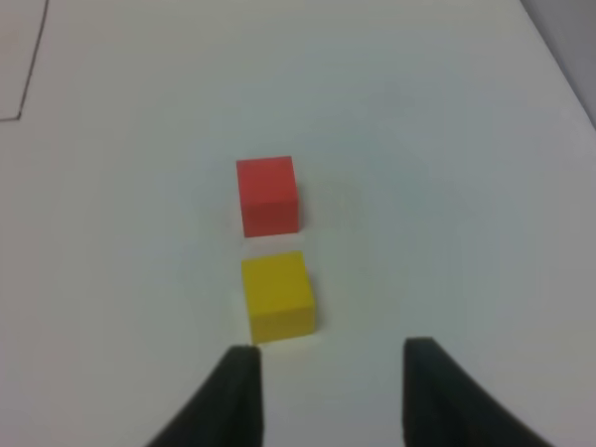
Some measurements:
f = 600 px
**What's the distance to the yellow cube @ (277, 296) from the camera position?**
approximately 36.9 centimetres

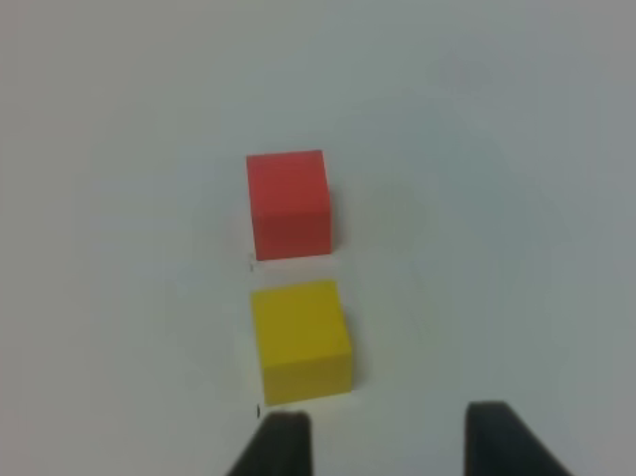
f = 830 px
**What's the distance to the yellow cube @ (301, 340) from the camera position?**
approximately 36.9 centimetres

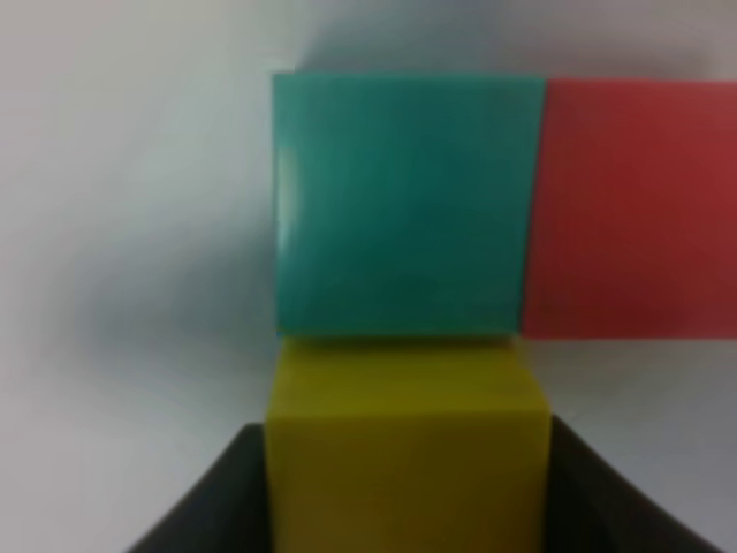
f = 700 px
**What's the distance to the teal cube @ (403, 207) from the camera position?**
approximately 11.2 centimetres

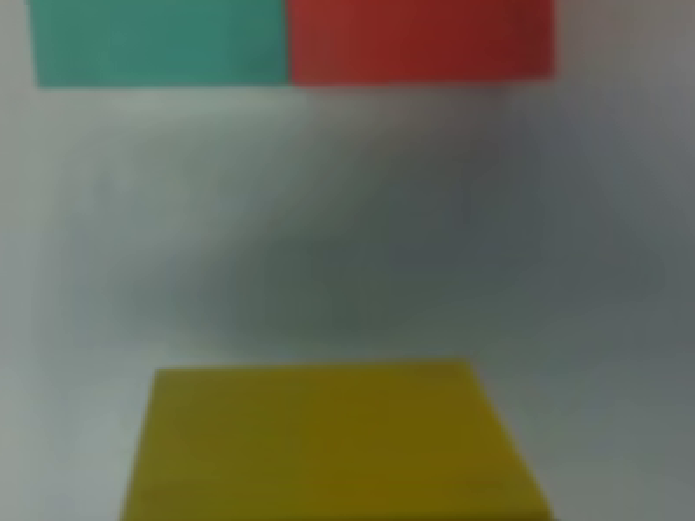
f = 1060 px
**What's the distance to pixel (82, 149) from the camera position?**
approximately 21.0 centimetres

